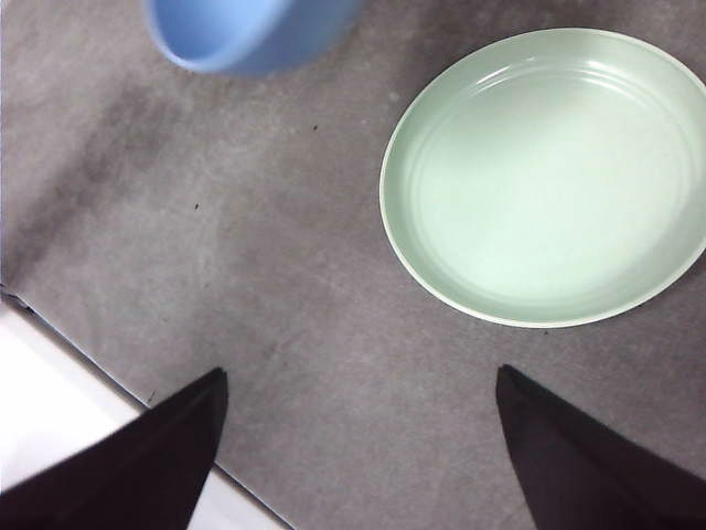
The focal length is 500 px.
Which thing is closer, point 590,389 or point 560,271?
point 590,389

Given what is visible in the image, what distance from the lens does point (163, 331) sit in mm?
397

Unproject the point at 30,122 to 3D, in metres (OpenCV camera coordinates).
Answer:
(-0.368, -0.157, 0.553)

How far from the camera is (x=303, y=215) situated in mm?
386

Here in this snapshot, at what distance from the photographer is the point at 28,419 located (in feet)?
1.359

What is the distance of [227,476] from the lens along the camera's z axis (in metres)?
0.340

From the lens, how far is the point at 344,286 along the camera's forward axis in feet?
1.162

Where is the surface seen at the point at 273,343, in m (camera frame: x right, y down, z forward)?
(-0.064, 0.058, 0.360)

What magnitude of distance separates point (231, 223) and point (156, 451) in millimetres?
335

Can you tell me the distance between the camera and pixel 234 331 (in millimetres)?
374

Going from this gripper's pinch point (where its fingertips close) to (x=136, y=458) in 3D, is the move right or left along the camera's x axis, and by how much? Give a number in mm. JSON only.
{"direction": "left", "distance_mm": 38}

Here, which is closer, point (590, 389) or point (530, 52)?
point (590, 389)

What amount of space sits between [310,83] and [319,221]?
131 millimetres

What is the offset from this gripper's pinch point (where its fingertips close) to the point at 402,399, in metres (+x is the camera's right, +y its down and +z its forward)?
(0.024, 0.056, 0.191)

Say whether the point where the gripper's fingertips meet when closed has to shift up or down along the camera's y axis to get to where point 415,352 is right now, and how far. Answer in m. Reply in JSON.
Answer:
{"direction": "down", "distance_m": 0.028}

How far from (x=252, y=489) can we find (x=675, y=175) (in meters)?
0.330

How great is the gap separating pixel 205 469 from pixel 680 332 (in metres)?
0.264

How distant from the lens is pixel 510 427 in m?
0.112

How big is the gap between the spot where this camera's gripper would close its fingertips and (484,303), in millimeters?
195

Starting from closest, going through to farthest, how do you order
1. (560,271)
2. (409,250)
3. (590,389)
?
(590,389), (560,271), (409,250)

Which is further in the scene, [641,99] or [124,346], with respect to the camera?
[124,346]

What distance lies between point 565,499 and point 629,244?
0.244m

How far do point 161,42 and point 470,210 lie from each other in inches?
8.23

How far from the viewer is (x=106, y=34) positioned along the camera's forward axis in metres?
0.555

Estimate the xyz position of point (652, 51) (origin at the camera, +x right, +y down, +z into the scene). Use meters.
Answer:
(0.179, -0.131, 0.307)

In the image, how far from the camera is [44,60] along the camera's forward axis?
584mm

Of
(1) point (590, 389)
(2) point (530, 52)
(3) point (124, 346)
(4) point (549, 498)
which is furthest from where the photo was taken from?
(3) point (124, 346)
